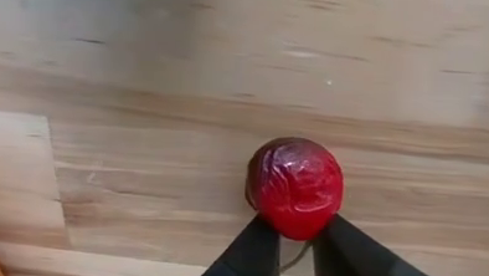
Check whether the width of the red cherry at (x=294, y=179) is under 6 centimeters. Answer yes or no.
Yes
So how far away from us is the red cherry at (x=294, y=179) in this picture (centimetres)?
9.3
